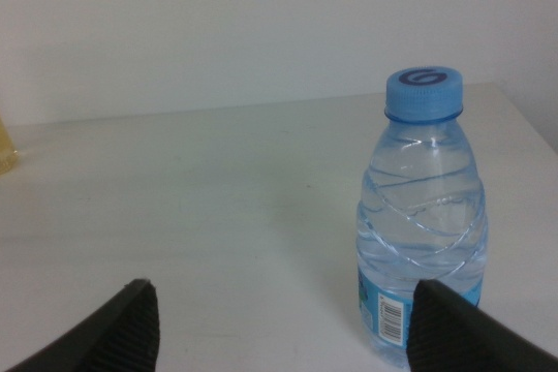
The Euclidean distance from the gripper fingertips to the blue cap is 0.114 m.
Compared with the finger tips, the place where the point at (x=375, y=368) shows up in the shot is lower.
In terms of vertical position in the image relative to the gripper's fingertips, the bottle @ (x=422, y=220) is further up.
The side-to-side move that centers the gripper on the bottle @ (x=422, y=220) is 0.064 m to the right.
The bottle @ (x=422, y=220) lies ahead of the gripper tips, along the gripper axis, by 0.088 m.
